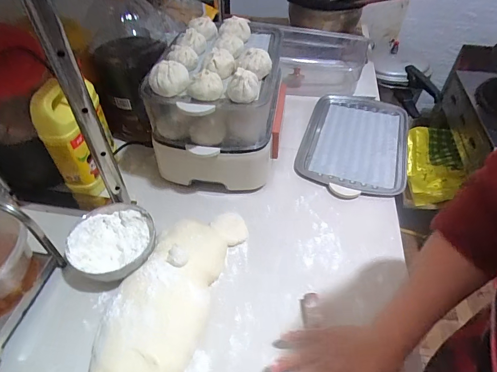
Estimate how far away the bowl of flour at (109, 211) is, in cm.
56.1
